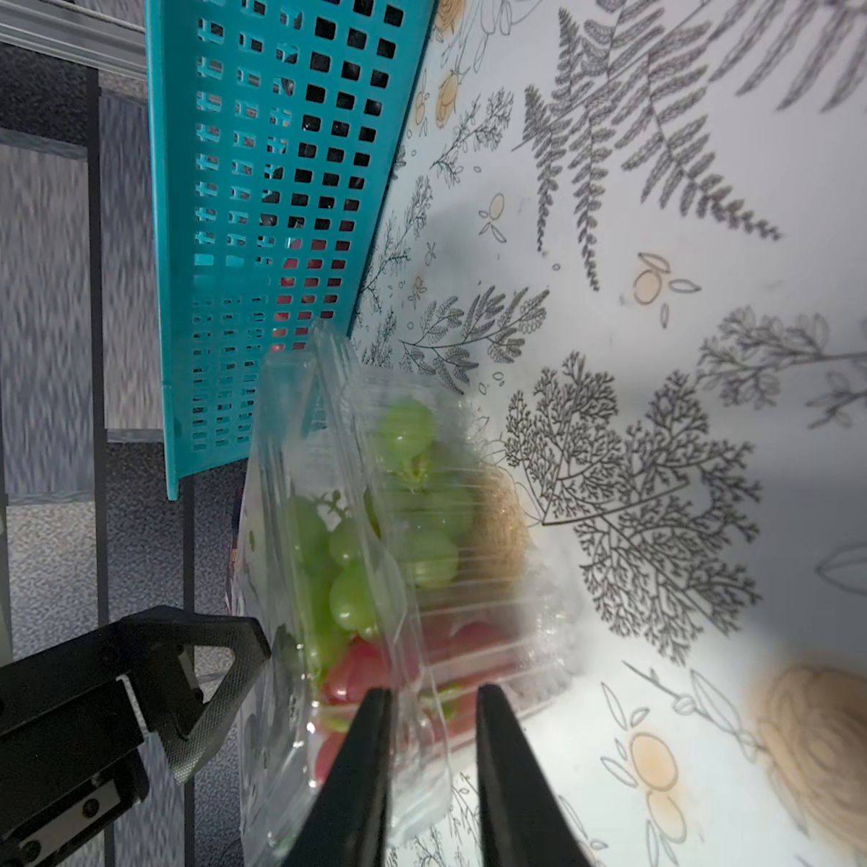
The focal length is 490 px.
How should I move — left/right, up/down — so the gripper aims at the teal basket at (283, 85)? No need to be exact.
left by 6 centimeters and up by 12 centimeters

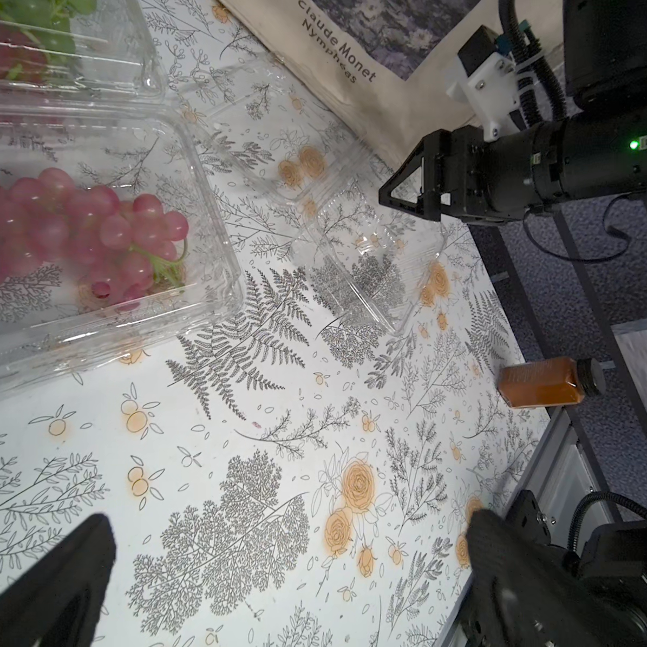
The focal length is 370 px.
How should I move — left/right, up/down — so the gripper aims at the lid at (267, 126)? No need to be exact.
left by 2 centimeters and up by 8 centimeters

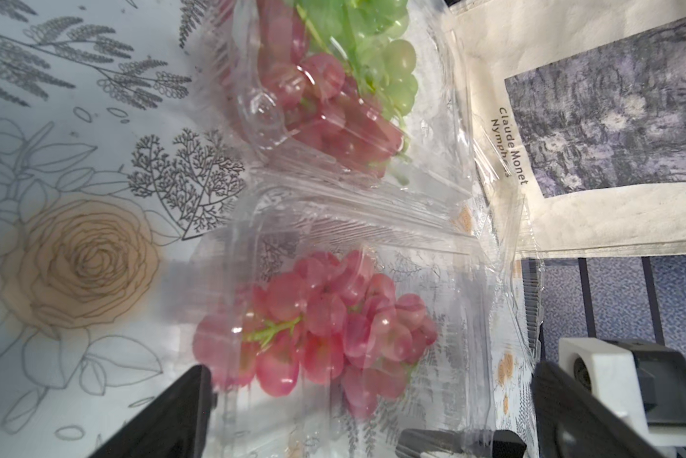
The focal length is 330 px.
How should I move — left/right, up/down — so the gripper aims at the container at (313, 435)? No need to be exact.
left by 3 centimeters and down by 10 centimeters

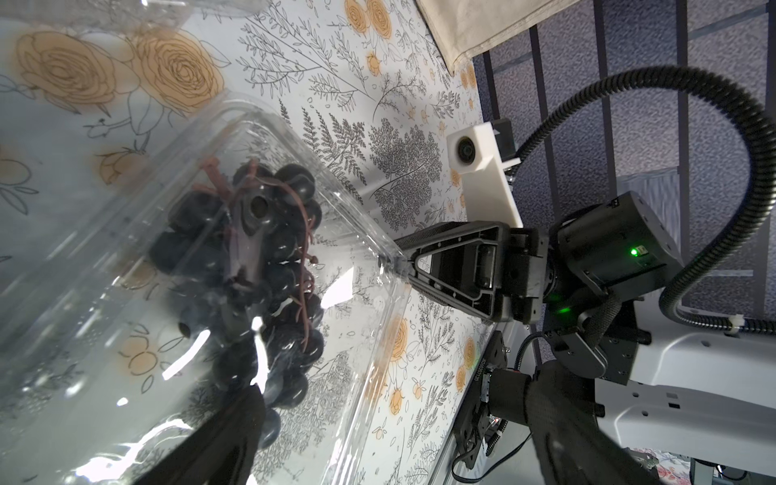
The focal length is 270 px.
How should I move — left/right, up/down — so the gripper aims at the container at (157, 317)? No need to be exact.
left by 11 centimeters and up by 0 centimeters

